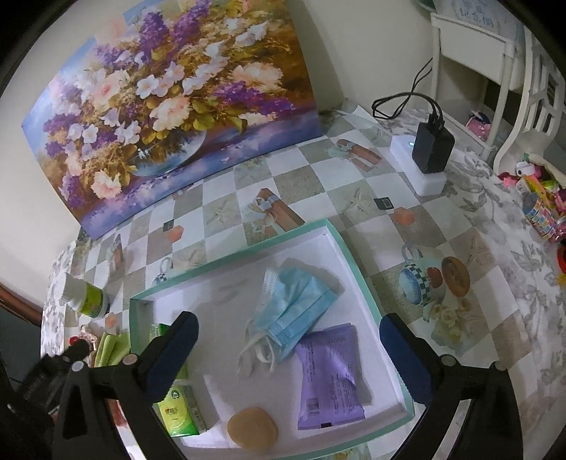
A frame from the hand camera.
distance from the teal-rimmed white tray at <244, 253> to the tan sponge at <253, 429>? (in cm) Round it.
20
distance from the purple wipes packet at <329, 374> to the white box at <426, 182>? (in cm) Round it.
27
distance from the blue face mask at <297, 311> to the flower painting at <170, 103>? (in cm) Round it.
37
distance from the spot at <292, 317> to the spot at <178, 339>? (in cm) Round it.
13
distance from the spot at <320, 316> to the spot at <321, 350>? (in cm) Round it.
4
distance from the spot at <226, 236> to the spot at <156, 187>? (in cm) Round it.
21
